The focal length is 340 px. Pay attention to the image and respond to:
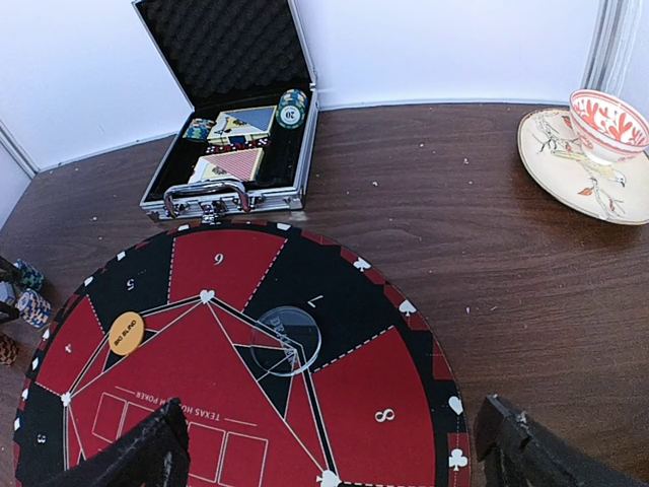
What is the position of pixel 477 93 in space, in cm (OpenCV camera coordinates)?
(22.2, -22.1, 45.5)

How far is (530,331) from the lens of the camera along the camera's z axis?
0.248m

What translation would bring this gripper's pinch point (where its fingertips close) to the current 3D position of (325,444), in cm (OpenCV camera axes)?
(-0.5, 9.7, 13.3)

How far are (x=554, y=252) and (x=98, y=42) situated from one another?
0.690 m

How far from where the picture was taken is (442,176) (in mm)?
367

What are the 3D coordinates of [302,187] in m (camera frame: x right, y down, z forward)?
(-0.029, -0.057, 0.366)

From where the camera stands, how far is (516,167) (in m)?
0.357

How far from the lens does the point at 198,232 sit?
37.4cm

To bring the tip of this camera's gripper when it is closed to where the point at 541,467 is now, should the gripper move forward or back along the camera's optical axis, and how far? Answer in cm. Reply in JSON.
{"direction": "back", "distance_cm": 3.6}

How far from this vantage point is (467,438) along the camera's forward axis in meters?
0.209

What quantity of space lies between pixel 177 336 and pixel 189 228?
0.441 ft

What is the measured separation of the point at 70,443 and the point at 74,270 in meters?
0.237

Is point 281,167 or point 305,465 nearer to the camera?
point 305,465

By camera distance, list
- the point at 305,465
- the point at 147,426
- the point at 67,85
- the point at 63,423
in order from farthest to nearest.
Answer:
the point at 67,85
the point at 63,423
the point at 305,465
the point at 147,426

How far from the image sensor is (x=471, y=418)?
0.219m

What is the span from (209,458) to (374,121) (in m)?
0.432

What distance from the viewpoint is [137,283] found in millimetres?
346

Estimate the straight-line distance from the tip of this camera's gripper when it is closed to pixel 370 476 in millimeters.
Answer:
163

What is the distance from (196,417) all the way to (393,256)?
0.749 feet

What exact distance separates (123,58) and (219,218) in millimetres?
347

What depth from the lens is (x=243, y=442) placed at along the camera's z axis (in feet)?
0.765

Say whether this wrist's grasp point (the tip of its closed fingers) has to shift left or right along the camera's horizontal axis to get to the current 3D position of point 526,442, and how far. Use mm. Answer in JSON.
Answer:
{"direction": "right", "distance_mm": 46}

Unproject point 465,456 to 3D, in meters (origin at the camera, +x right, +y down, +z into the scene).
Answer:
(0.098, 0.155, 0.201)

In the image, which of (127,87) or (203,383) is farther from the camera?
(127,87)

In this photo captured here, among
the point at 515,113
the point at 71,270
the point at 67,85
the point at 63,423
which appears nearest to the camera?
the point at 63,423

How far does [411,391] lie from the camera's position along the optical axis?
0.239m

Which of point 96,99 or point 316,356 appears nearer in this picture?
point 316,356
